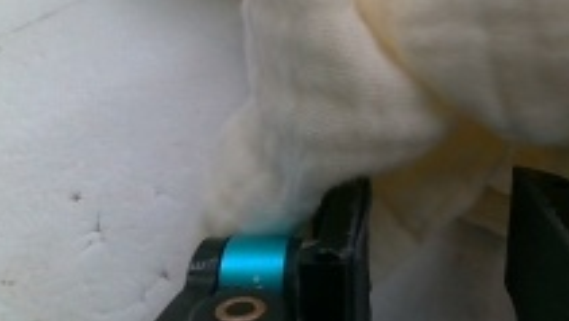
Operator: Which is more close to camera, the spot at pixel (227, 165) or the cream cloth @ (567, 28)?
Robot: cream cloth @ (567, 28)
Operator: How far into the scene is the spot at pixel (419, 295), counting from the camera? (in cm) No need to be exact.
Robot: 11
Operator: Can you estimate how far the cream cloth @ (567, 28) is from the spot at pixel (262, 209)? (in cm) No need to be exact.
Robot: 5
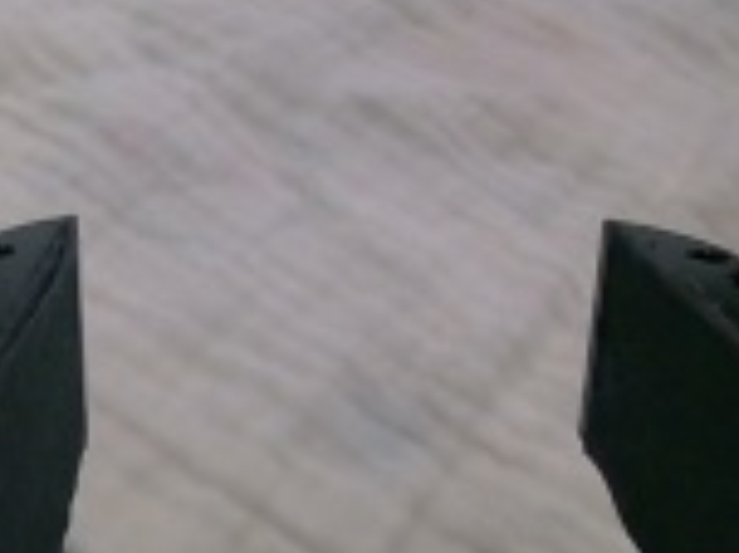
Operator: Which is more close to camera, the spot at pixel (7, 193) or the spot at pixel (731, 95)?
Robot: spot at pixel (7, 193)
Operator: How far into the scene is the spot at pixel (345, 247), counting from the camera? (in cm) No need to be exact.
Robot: 21
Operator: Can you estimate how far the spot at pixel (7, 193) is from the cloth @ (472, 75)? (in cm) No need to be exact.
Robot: 11
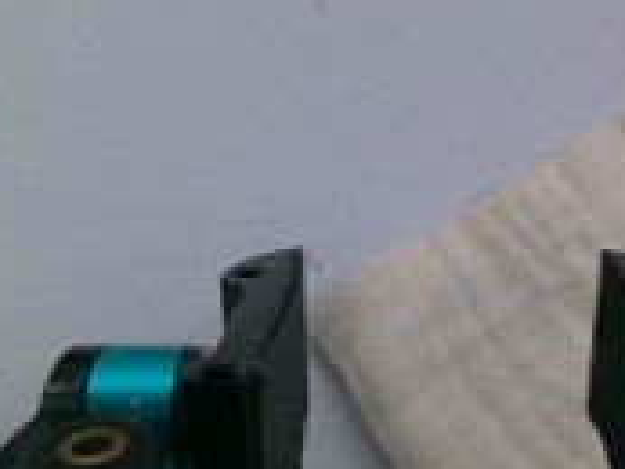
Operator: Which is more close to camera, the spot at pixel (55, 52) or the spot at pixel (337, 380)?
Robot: spot at pixel (337, 380)
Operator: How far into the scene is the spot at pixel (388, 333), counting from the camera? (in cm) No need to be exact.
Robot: 14
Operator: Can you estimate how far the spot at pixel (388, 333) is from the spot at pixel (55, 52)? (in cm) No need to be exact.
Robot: 9
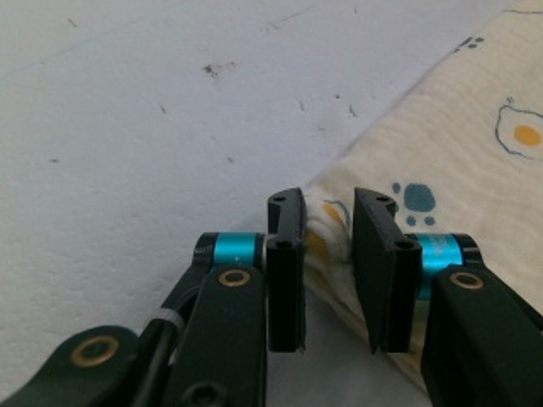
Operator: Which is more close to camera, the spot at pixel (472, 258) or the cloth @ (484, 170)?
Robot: spot at pixel (472, 258)
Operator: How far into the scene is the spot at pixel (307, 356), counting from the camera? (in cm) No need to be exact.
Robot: 10
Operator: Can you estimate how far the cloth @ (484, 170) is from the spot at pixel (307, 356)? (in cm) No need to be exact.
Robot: 9
